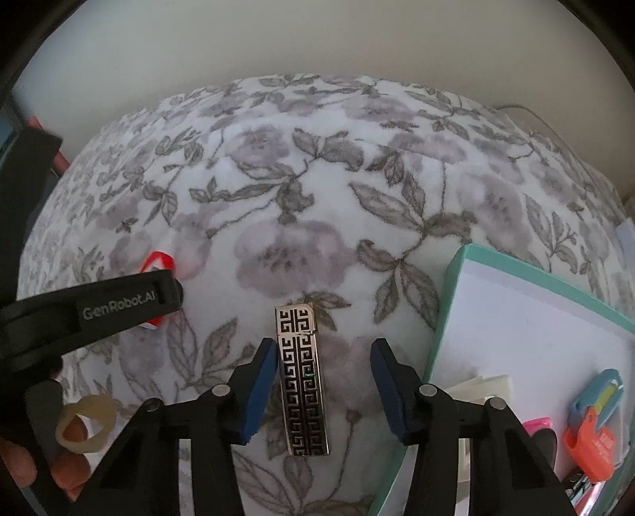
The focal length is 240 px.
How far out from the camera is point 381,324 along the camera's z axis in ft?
0.437

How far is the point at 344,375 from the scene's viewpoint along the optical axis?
12.5cm

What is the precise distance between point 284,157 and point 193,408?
191 mm

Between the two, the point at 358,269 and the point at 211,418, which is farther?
the point at 358,269

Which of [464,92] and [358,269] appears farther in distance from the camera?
[464,92]

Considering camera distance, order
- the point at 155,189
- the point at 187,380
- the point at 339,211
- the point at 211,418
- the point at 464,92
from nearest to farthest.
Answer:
the point at 211,418 → the point at 187,380 → the point at 339,211 → the point at 155,189 → the point at 464,92

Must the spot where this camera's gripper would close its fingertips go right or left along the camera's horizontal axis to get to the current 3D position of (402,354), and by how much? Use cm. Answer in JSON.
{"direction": "right", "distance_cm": 4.3}

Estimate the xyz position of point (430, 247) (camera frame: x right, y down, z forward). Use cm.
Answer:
(7.0, -2.1, 14.6)

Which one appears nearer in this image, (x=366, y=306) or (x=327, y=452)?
(x=327, y=452)

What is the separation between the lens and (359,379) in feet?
0.405

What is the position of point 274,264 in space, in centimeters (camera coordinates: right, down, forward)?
(-3.0, -1.0, 15.3)

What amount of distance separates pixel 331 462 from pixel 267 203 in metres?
0.176

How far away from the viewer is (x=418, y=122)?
0.640 feet

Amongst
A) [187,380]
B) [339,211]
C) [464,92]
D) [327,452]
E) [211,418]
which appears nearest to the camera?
[211,418]

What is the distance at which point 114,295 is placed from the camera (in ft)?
0.228

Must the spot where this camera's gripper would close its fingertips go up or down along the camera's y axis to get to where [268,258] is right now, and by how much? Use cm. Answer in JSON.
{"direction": "up", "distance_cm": 5.0}

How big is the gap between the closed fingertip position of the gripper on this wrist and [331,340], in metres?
0.006

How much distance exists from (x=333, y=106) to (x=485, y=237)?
202mm

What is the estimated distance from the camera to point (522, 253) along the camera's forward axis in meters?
0.138

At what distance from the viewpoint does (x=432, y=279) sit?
0.456ft

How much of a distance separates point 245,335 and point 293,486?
9.6 centimetres

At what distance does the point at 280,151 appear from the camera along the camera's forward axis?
19.1 centimetres

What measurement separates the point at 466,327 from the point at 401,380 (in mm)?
69

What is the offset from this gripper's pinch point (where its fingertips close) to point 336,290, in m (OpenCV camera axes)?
(0.008, -0.030, 0.014)

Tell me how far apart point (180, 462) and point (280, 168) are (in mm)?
235

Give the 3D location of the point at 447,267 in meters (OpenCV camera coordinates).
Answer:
(0.079, -0.008, 0.141)

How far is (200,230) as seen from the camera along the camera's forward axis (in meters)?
0.171
